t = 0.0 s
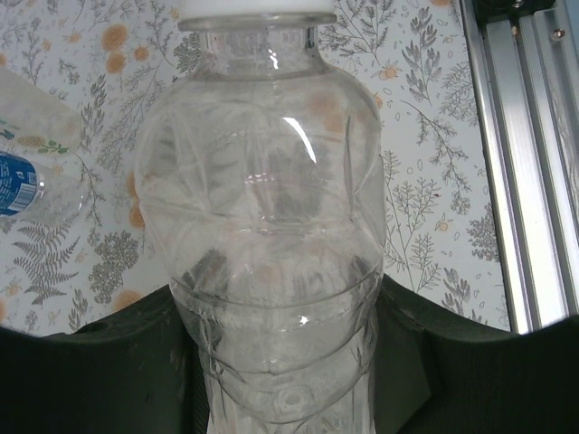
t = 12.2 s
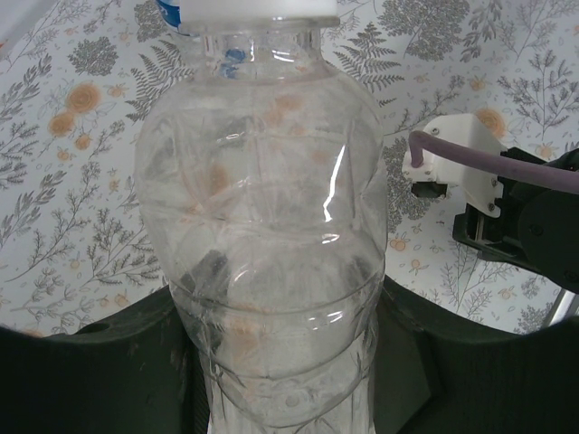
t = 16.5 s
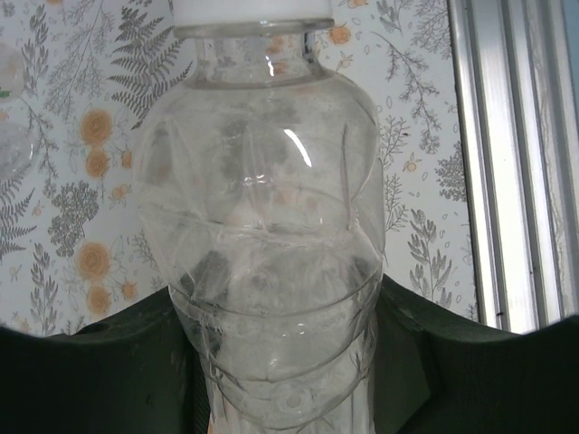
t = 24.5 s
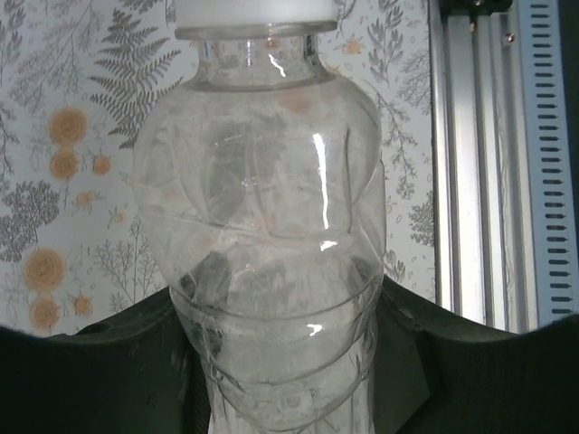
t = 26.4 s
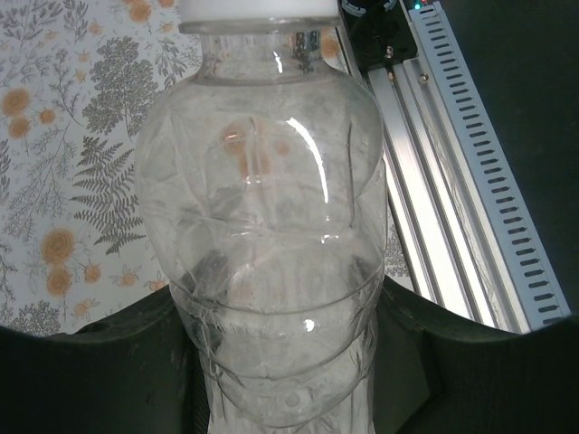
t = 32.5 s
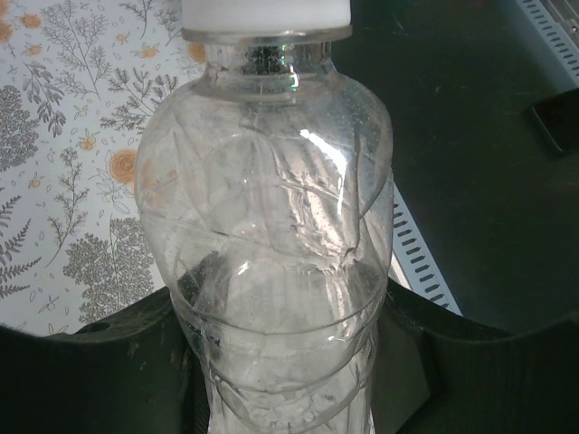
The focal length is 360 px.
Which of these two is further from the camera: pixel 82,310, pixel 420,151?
Pixel 420,151.
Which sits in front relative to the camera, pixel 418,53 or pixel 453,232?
Pixel 453,232.
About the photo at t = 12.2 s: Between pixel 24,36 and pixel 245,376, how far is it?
57.7 centimeters.
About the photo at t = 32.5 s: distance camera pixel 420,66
48.5 centimeters.
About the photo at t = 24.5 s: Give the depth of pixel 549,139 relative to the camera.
34.6 centimeters.
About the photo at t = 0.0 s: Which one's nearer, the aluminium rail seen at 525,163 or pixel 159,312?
Pixel 159,312.
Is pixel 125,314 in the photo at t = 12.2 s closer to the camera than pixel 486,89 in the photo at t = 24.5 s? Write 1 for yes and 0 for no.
1
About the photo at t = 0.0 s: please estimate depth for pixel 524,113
33.5 centimeters.
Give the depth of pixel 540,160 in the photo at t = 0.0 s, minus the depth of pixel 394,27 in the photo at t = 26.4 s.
-9.4 centimeters.
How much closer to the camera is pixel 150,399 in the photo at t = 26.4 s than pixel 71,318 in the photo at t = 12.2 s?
30.3 centimeters.
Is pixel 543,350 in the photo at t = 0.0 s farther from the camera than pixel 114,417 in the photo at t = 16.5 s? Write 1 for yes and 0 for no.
0
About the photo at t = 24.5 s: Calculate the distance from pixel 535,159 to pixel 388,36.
19.2 centimeters.
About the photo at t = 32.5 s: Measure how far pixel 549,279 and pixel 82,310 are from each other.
50.5 centimeters.
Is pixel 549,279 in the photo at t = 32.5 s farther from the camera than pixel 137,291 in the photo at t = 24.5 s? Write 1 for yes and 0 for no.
1
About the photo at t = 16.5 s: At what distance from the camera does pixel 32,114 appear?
40.6 centimeters.
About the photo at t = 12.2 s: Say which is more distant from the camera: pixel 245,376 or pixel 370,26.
Pixel 370,26.
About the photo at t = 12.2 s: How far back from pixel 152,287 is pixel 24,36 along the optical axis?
7.9 centimeters.
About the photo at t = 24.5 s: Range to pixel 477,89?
35.6 centimeters.
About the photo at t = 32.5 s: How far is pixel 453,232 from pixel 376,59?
25.1 centimeters.
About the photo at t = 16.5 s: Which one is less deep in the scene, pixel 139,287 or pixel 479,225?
Pixel 479,225.
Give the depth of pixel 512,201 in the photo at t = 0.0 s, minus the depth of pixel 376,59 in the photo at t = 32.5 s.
-15.6 centimeters.
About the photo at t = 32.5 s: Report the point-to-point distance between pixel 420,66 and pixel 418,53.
2.2 centimeters.
